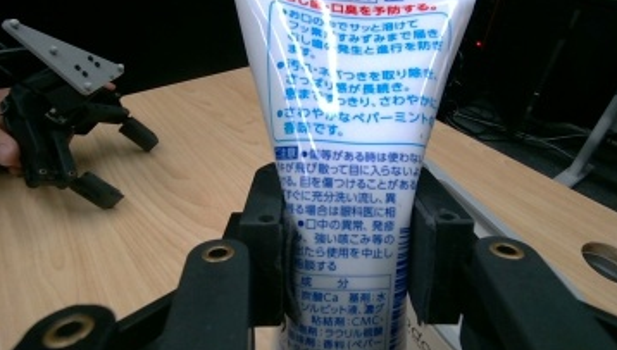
The 3D distance between the point at [598, 219] and the white toothpaste tube at [349, 130] comes to 44cm.
The 3D distance between the point at [488, 157] and the point at [274, 321] comes to 46cm.
The 3D distance between the point at [56, 68] and the point at [274, 190] comes to 30cm.
The 3D distance between the point at [500, 47] and the point at [11, 154] comes to 197cm.
